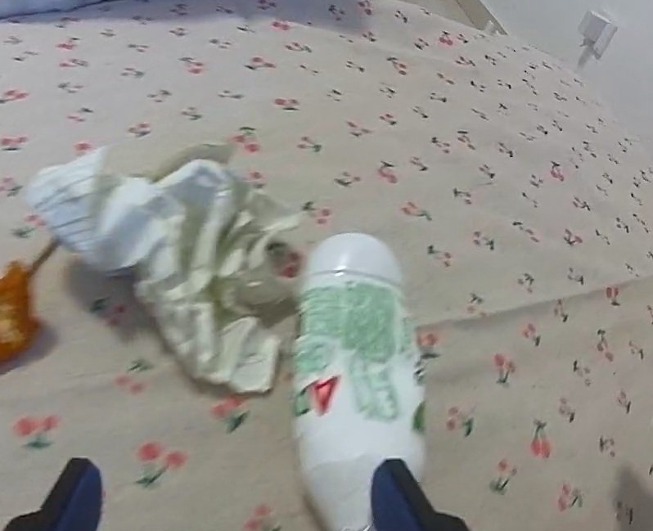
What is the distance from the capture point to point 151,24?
313 mm

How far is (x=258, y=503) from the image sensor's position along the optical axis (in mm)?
148

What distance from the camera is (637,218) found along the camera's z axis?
347mm

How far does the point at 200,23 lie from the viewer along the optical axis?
0.32 metres

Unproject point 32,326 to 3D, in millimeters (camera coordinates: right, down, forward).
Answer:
(-102, 19, 153)

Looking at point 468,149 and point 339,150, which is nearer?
point 339,150

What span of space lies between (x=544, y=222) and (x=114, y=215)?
247 mm

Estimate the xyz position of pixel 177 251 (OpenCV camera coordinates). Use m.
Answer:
(-0.047, -0.005, 0.157)

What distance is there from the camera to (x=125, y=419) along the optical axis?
0.15 m

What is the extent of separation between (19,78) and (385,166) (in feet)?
0.73

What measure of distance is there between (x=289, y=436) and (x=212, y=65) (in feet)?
0.76

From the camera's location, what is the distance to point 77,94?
0.25 metres

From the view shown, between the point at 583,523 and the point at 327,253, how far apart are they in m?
0.16

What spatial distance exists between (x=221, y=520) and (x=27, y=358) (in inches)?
3.54

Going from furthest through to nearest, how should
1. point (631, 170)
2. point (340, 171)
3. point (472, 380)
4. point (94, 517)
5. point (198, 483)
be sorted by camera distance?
point (631, 170) > point (340, 171) > point (472, 380) > point (198, 483) > point (94, 517)

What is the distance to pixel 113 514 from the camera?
13.2 centimetres

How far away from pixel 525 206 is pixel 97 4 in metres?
0.33

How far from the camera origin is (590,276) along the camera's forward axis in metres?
0.28

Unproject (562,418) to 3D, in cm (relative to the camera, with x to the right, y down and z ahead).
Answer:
(11.2, 6.5, 20.7)

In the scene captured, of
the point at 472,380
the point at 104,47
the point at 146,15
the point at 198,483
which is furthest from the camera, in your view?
the point at 146,15

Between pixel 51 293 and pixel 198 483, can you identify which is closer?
pixel 198 483

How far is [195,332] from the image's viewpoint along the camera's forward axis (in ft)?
0.52

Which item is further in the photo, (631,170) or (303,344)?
(631,170)
